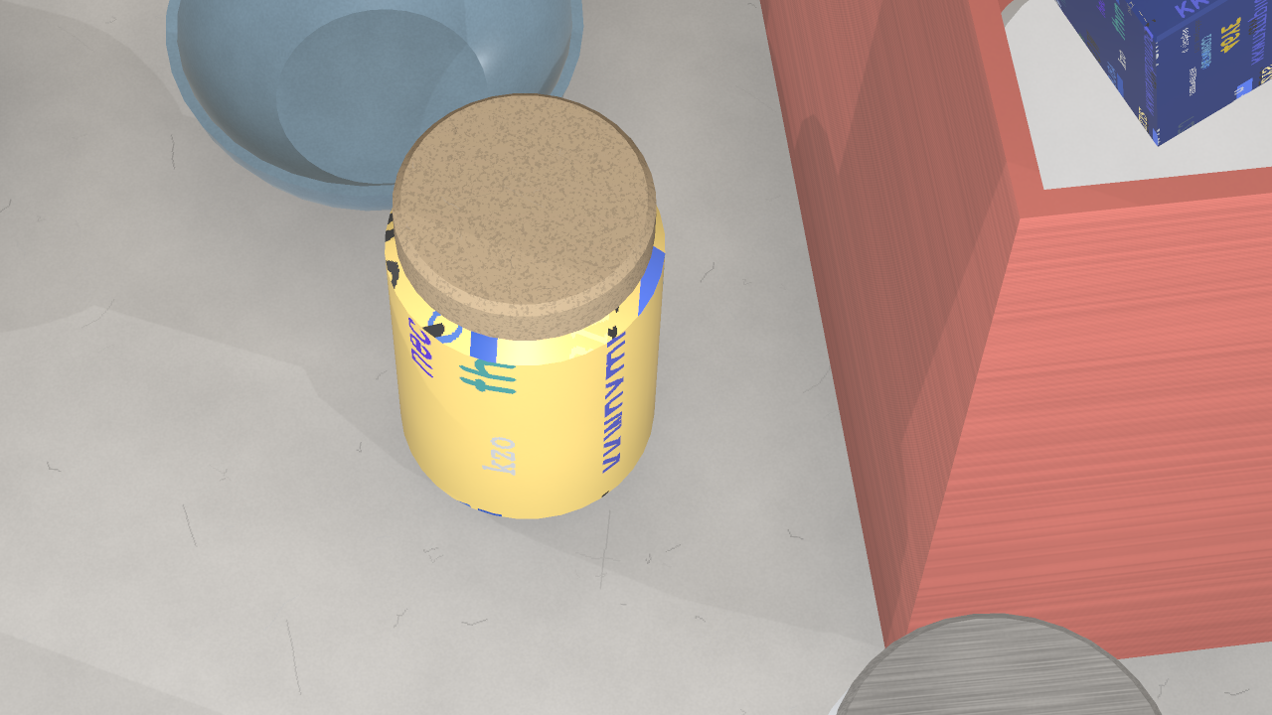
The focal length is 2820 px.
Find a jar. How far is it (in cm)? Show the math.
Pixel: (526, 304)
Edges: (390, 305), (661, 305)
Apparent size = 661 - 390 = 271 px
True size ≈ 6.4 cm
Depth = focal length * true size / apparent size = 2820 * 6.4 / 271 = 66.6 cm
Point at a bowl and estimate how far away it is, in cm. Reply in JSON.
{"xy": [356, 79], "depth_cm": 78.3}
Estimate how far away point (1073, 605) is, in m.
0.67
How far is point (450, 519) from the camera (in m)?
0.72
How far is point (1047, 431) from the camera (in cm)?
58.9
